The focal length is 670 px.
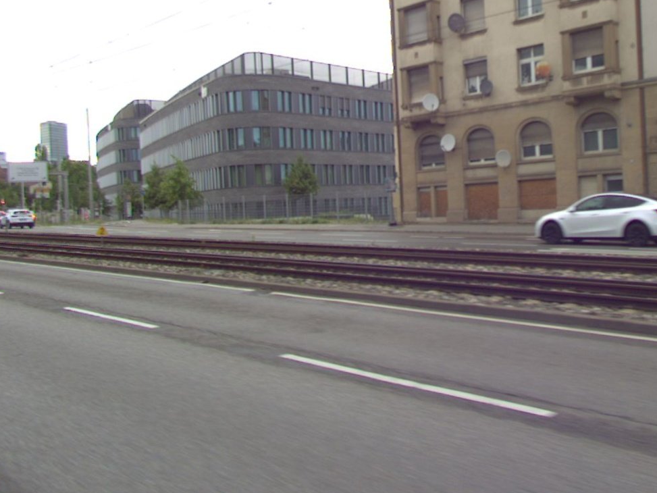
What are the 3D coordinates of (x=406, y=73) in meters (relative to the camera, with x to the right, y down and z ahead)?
(4.26, -9.11, 35.90)

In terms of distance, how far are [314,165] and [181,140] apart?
1781 cm

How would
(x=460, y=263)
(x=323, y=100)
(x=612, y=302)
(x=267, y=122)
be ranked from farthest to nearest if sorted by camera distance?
(x=323, y=100) → (x=267, y=122) → (x=460, y=263) → (x=612, y=302)

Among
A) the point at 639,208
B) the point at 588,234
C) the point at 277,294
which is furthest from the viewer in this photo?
the point at 588,234

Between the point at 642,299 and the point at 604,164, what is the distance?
20.7 meters

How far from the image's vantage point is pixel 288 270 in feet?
52.5

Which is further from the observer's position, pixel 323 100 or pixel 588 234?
pixel 323 100

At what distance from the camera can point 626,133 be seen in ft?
89.8

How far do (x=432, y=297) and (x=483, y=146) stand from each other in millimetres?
24721

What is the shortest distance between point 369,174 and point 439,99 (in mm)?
42964

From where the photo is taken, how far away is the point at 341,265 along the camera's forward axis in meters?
15.4

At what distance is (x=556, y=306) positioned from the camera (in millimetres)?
9080

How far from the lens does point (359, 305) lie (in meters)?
10.4

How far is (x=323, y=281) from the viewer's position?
13387 millimetres

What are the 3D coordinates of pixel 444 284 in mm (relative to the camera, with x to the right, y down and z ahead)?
(1930, 617, 11056)

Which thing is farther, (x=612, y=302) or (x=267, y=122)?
(x=267, y=122)

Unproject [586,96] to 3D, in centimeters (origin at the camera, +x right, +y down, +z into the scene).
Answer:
(1143, -645, 2834)

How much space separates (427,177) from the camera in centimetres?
3616

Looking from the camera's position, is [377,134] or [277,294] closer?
[277,294]

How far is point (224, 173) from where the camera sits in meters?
69.8

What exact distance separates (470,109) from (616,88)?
830 cm

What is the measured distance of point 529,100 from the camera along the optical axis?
101ft

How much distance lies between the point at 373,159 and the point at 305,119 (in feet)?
34.8
